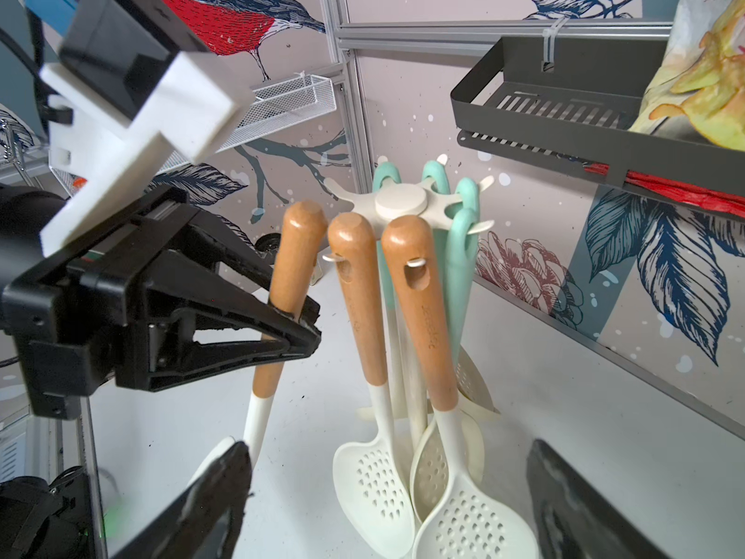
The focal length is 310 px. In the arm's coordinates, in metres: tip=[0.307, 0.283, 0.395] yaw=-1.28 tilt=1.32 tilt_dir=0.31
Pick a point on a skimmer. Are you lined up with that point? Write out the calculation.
Skimmer: pixel (297, 251)
Going straight down, the gripper lands: below the picture
Offset right in the picture ≈ -0.040 m
Offset up in the picture ≈ 0.077 m
Picture right, in the arm's axes = (cos(yaw), sin(yaw)) = (cos(-1.28), sin(-1.28)) = (0.287, -0.958)
Picture up, in the arm's axes = (-sin(yaw), cos(yaw)) = (0.958, 0.287)
Move = offset right · picture right + offset up · picture up = -0.040 · (0.287, -0.958) + 0.077 · (0.958, 0.287) = (0.062, 0.060) m
New position = tip + move = (0.307, 0.283) + (0.062, 0.060) = (0.369, 0.343) m
Length of the move = √(0.062² + 0.060²) = 0.086 m
Lined up (within 0.02 m)? 0.086 ≥ 0.02, so no
